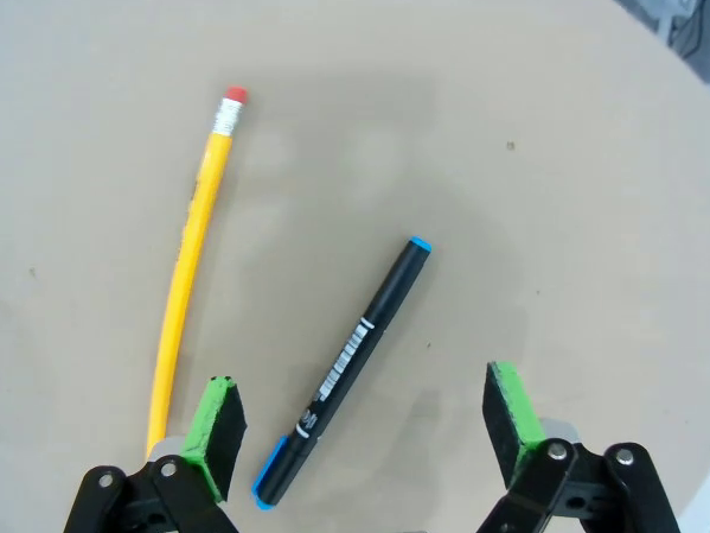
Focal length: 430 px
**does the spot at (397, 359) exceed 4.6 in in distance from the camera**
yes

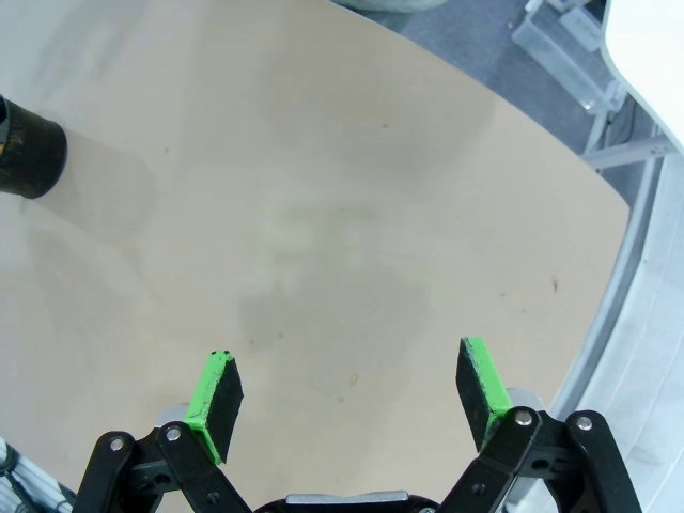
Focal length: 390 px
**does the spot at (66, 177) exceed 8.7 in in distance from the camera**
yes

